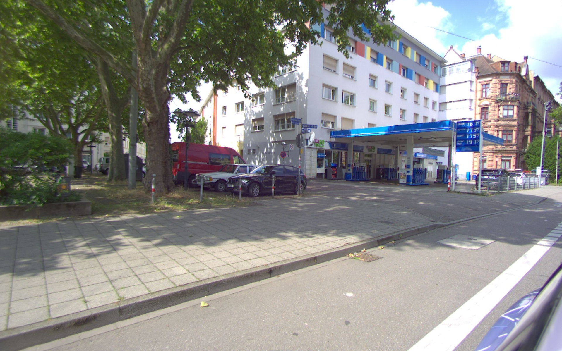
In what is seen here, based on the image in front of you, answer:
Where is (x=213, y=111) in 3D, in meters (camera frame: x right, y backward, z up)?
(-9.75, -44.54, 8.98)

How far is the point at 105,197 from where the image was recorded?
34.6 ft

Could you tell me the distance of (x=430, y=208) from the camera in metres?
11.0

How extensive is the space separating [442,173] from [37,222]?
3313 cm

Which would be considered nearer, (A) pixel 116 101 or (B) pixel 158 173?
(B) pixel 158 173

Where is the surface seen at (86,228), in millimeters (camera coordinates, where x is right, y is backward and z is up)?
(-3857, -5872, -1088)

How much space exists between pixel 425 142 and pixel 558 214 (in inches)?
894

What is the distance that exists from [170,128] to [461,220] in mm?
10657

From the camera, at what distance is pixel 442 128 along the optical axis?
846 inches

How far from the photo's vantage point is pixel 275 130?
30.8 meters

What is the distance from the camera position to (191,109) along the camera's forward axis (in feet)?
44.3

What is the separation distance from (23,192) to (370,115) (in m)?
32.9

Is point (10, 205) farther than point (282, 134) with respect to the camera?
No

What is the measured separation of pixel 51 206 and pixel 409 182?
83.5 ft

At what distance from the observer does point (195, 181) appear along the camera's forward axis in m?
14.5

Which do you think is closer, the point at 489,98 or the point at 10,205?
the point at 10,205

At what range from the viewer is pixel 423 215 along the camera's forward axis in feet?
31.9

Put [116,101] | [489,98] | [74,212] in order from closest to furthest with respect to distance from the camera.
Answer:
[74,212]
[116,101]
[489,98]

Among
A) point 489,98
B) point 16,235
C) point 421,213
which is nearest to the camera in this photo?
point 16,235

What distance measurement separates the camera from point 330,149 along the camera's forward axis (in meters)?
29.7

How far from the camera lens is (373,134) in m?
25.9

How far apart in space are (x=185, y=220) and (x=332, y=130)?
78.9ft

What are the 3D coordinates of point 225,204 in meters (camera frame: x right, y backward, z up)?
(-1.75, -9.78, -1.03)
